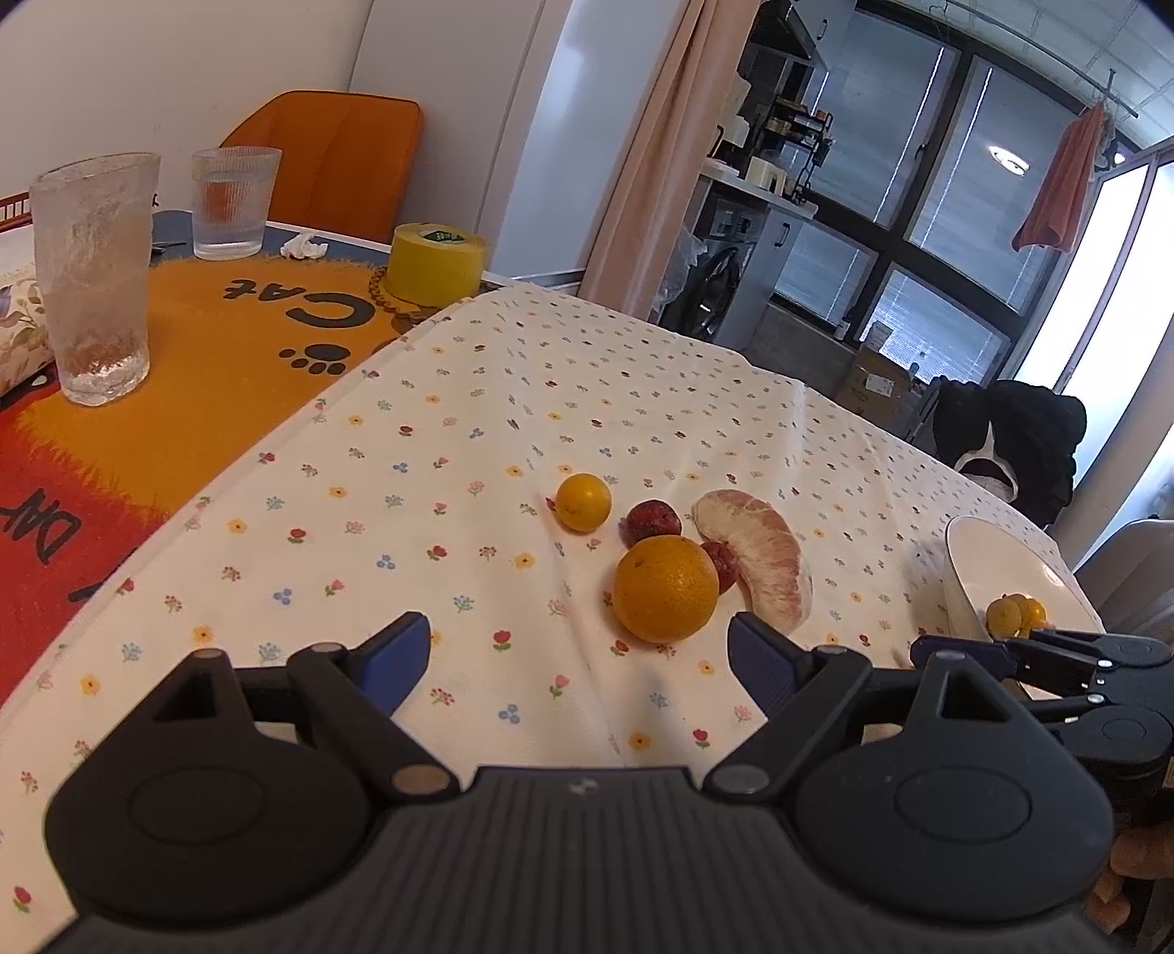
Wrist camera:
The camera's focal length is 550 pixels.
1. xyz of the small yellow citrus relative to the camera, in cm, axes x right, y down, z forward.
0.0, 0.6, 23.8
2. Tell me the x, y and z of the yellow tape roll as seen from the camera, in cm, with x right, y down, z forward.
-11.2, -17.4, 37.9
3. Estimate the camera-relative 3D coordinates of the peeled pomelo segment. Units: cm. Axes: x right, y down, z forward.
8.5, 3.5, 24.8
